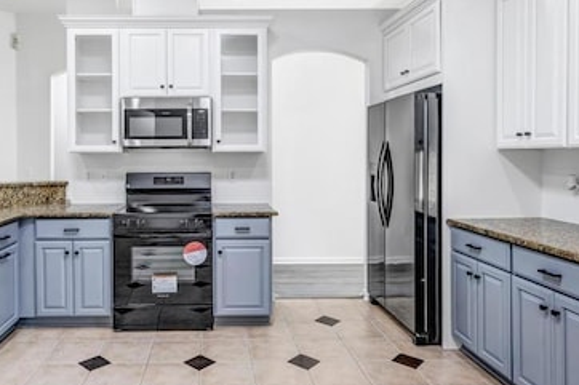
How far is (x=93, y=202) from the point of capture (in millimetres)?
3698

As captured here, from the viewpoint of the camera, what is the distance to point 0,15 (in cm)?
443

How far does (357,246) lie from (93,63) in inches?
139

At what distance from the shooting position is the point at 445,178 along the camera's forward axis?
123 inches

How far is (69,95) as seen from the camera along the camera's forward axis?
3339mm

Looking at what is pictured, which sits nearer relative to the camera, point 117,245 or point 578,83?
point 578,83

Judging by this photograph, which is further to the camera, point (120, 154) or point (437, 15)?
point (120, 154)

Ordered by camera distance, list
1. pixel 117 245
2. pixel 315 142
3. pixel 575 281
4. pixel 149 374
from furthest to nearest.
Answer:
pixel 315 142, pixel 117 245, pixel 149 374, pixel 575 281

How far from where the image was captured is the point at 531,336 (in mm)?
2508

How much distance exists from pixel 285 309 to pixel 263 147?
1.38 metres

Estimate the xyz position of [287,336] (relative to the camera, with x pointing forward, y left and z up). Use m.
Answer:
(3.35, 0.05, -1.02)

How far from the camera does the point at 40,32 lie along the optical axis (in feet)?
15.3

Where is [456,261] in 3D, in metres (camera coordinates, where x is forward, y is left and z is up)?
(3.12, -1.03, -0.42)

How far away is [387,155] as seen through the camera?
3.62 m

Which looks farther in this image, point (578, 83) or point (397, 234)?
point (397, 234)

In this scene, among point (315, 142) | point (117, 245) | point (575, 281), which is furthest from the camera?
point (315, 142)

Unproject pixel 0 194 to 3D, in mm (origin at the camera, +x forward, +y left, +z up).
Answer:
(3380, 2375, -17)

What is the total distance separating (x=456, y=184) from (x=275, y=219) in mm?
2451

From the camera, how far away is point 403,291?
11.5 feet

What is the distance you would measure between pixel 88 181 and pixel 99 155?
9.5 inches

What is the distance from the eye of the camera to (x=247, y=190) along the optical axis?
13.0 feet

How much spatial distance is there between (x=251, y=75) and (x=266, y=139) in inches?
21.2

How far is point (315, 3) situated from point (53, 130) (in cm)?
326
